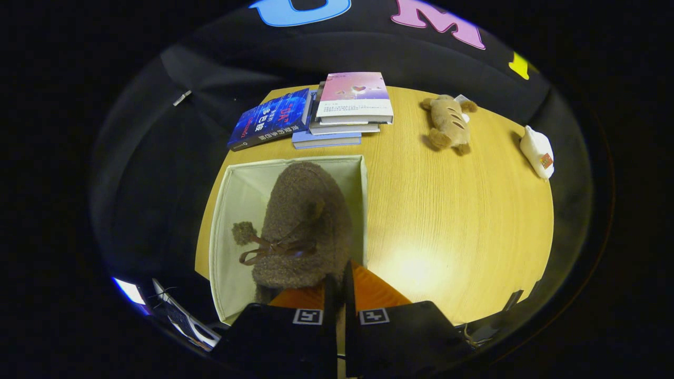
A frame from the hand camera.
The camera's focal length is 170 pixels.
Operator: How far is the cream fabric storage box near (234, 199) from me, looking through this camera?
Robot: 22.8 cm
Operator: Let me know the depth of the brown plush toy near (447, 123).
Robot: 32.8 cm
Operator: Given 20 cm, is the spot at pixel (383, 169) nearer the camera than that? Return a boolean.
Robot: False
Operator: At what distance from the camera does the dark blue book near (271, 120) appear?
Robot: 39.0 cm
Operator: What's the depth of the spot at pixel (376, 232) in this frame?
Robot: 33.1 cm
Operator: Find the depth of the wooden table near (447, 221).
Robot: 31.1 cm
